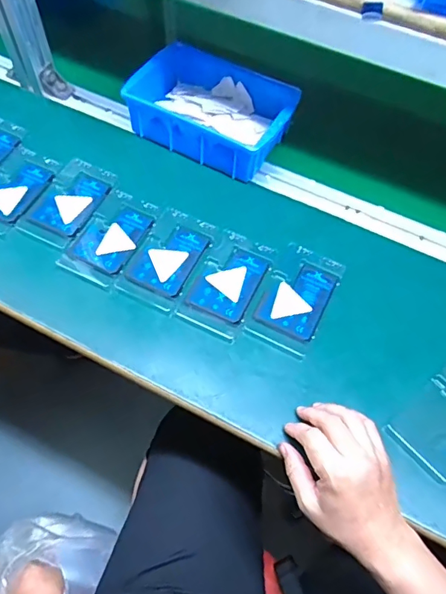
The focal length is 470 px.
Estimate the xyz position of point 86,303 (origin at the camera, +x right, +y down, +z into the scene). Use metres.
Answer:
(-0.155, 0.007, 0.526)

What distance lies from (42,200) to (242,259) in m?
0.260

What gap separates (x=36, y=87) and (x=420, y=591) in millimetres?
740

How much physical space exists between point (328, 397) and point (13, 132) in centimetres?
52.0

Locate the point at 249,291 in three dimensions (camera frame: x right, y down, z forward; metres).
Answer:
(0.029, -0.006, 0.530)

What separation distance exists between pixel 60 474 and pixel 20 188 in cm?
77.0

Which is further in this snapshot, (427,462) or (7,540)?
(7,540)

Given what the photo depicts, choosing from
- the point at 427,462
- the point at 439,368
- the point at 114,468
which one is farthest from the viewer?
the point at 114,468

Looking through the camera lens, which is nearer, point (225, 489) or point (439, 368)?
point (439, 368)

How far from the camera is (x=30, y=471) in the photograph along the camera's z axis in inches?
43.14

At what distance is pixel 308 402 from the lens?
48.1 cm

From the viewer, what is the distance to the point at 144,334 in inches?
19.97

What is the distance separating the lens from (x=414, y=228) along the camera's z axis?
59.3 cm

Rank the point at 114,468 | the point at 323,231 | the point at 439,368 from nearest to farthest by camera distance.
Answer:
1. the point at 439,368
2. the point at 323,231
3. the point at 114,468

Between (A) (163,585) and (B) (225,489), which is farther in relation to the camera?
(B) (225,489)

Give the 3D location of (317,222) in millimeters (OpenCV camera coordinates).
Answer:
(114, -91, 577)

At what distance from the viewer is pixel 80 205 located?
1.890 ft

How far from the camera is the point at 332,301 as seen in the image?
0.527 m

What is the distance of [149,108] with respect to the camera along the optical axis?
0.597m

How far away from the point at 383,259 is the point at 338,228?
64 mm

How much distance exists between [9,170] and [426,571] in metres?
0.621

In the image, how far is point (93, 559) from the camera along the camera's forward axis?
0.695 meters

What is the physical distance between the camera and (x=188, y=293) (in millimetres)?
527
